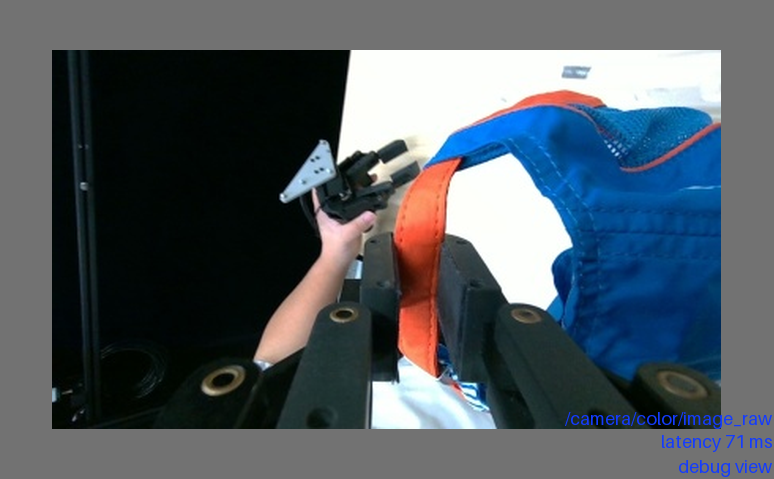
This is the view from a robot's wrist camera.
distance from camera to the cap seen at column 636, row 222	9.0 centimetres
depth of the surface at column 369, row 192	43.4 centimetres
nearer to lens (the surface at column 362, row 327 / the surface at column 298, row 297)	the surface at column 362, row 327
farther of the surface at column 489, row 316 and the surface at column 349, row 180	the surface at column 349, row 180
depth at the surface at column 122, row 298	107.6 centimetres
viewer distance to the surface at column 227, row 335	134.4 centimetres
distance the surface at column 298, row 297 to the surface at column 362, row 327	45.8 centimetres
